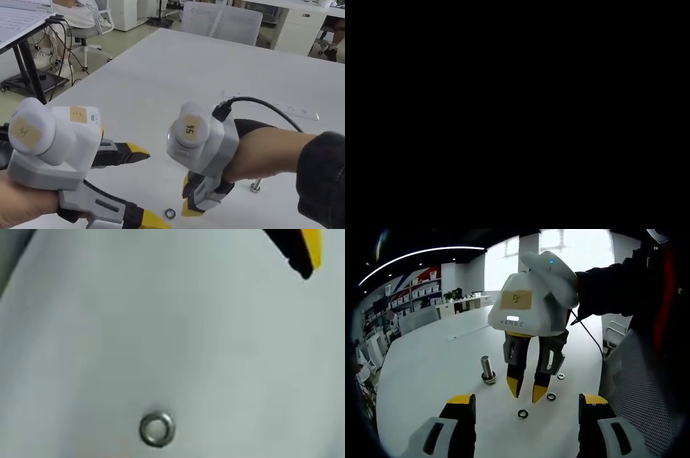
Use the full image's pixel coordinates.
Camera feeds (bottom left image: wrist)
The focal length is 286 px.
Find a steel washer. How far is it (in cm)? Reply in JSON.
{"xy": [156, 429], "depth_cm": 15.0}
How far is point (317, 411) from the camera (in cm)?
14.9
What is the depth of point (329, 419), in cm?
14.7
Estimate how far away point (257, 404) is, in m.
0.152
